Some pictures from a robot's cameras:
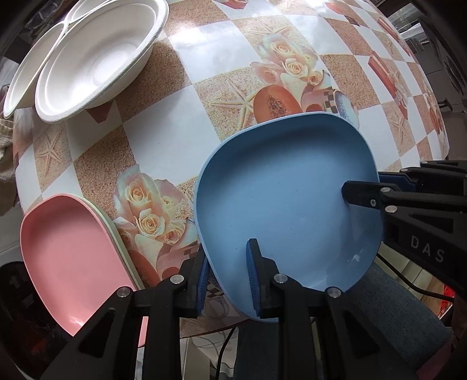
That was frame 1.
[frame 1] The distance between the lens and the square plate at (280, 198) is 0.119 meters.
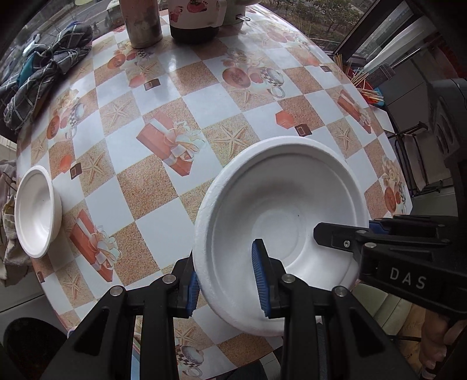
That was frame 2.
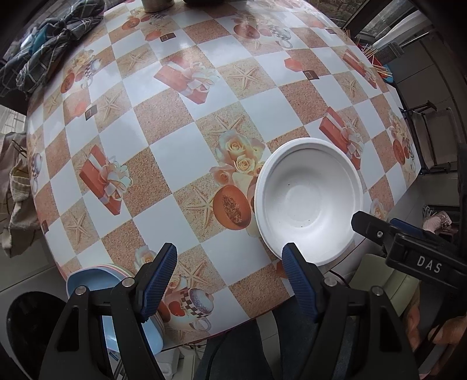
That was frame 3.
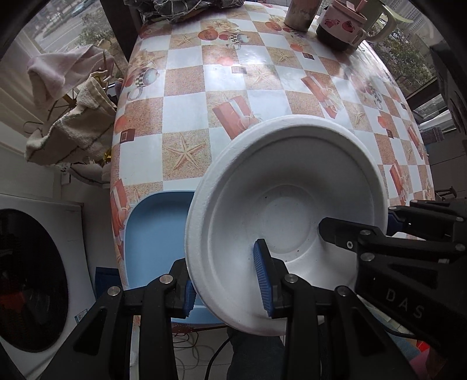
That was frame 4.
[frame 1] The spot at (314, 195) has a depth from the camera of 0.121 meters.
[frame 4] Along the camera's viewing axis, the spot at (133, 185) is 0.195 meters out.
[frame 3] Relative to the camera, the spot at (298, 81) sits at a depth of 0.204 meters.
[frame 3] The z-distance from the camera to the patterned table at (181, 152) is 0.192 meters.
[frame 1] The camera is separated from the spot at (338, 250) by 0.125 meters.
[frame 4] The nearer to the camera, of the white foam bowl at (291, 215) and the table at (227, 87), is the white foam bowl.
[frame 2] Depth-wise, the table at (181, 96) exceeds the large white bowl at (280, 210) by 0.072 meters.
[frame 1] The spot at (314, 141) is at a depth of 0.111 meters.
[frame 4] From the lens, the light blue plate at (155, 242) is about 0.178 meters away.
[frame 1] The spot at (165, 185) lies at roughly 0.134 meters from the camera.
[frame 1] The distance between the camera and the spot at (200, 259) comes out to 0.088 meters.
